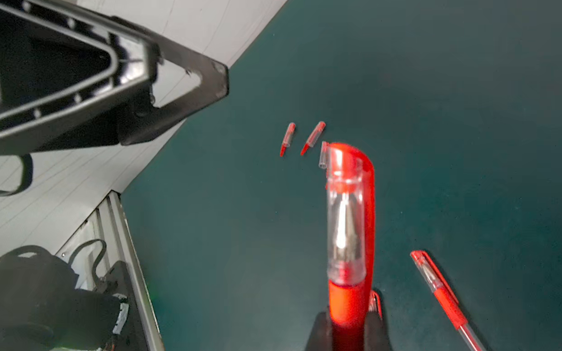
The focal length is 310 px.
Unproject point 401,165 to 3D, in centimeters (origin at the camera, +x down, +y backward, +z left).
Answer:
(-1.1, -31.4, -13.2)

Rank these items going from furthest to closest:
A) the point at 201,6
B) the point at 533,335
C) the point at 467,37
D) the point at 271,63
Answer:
1. the point at 201,6
2. the point at 271,63
3. the point at 467,37
4. the point at 533,335

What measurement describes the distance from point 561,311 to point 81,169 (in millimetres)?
737

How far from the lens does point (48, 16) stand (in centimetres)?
14.0

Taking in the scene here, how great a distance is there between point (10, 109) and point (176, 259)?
1.161ft

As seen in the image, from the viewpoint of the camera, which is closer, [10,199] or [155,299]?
[155,299]

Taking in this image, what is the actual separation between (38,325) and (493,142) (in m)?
0.501

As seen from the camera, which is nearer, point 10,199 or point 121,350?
point 121,350

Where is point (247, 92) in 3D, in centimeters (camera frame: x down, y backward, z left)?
(-14.8, -59.6, 5.7)

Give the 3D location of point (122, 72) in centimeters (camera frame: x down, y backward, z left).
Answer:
(-4.0, -13.9, 6.3)

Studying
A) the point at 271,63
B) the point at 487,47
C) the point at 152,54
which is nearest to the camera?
the point at 152,54

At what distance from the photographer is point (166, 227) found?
53.1cm

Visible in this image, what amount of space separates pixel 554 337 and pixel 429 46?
0.323 meters

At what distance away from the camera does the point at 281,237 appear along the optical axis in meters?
0.372

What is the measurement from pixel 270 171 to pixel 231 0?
415mm

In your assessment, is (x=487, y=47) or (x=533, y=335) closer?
(x=533, y=335)

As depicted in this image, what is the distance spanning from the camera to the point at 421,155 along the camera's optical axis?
304mm

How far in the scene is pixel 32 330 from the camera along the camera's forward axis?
388 millimetres

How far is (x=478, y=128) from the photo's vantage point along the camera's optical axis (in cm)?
27.6

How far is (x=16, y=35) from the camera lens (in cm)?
14.7

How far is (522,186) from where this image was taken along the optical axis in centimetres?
22.9

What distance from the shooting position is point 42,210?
26.13 inches

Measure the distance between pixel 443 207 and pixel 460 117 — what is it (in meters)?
0.098
